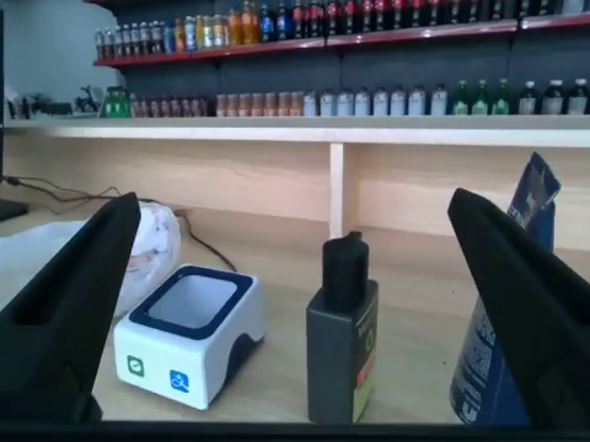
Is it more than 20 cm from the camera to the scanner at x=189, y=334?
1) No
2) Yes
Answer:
2)
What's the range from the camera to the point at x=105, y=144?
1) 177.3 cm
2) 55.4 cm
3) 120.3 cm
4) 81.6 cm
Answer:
4)
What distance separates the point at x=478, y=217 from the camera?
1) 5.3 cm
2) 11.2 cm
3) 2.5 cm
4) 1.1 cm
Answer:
2)
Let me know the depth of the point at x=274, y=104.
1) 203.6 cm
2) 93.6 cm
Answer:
1)
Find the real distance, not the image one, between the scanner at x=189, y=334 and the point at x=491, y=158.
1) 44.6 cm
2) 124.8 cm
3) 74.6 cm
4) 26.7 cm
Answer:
1)
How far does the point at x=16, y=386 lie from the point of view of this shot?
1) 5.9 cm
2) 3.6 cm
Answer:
1)
